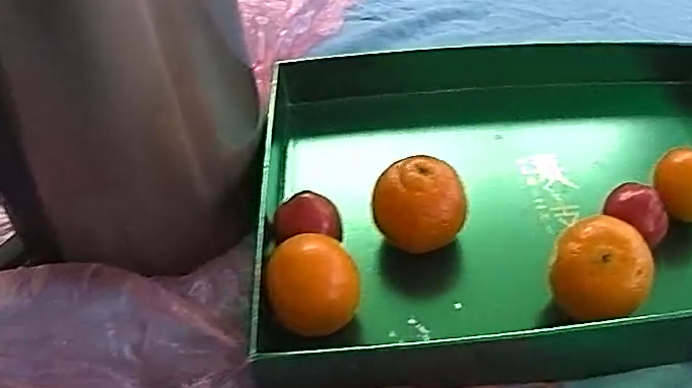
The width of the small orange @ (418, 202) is 4.3 centimetres.
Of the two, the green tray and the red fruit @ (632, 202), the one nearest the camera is the red fruit.
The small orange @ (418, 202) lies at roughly 27.0 centimetres from the camera.
